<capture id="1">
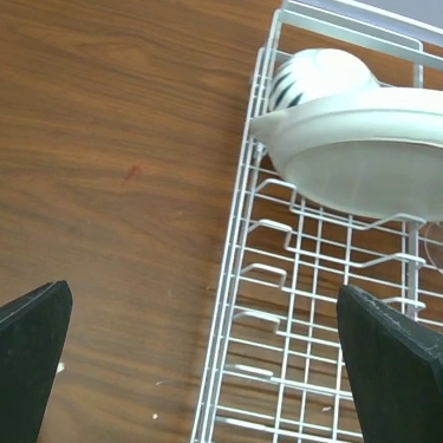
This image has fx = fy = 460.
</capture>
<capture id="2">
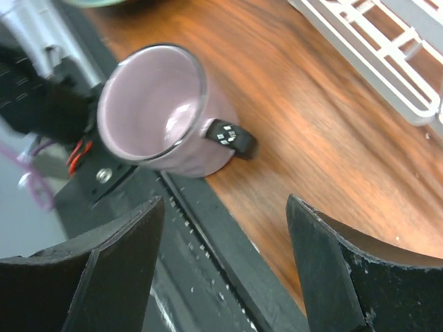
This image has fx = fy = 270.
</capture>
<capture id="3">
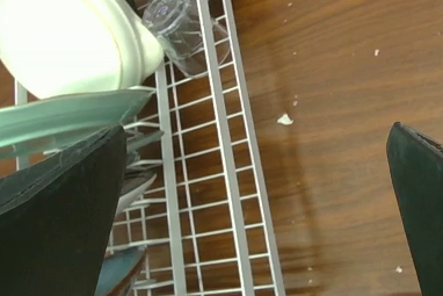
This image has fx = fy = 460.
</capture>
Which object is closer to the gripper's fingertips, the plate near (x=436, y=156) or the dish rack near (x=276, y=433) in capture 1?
The plate.
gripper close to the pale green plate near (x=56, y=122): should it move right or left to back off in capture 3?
Right.
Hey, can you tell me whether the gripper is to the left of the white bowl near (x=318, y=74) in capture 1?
Yes.
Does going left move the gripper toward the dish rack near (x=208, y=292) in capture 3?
Yes.
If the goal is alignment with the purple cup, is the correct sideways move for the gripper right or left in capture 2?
Left.
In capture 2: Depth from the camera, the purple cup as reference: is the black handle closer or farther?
Closer.
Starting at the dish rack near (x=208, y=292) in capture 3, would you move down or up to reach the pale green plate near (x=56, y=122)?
Up.
